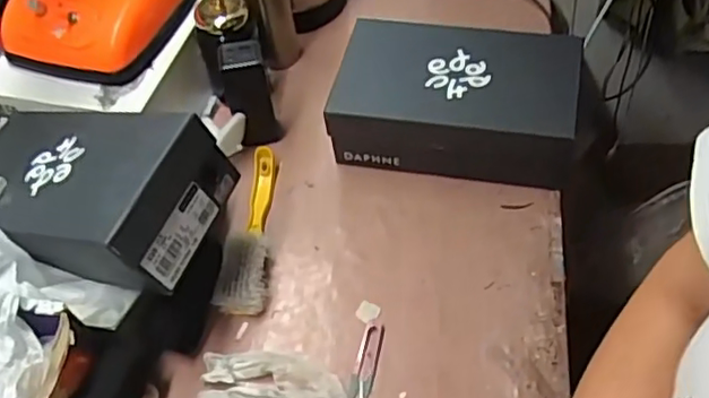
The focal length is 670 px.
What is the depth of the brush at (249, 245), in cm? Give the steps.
Edge pixels: (270, 147), (234, 316)
Actual span across the view ≈ 20.8 cm
Span in the image = sqrt((270 - 234)^2 + (316 - 147)^2) = 173 px
Depth = focal length * actual span / span in the image = 670 * 20.8 / 173 = 80.6 cm
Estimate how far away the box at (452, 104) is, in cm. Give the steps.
Edge pixels: (329, 94), (577, 115)
Actual span across the view ≈ 31.5 cm
Span in the image = sqrt((577 - 329)^2 + (115 - 94)^2) = 249 px
Depth = focal length * actual span / span in the image = 670 * 31.5 / 249 = 84.8 cm
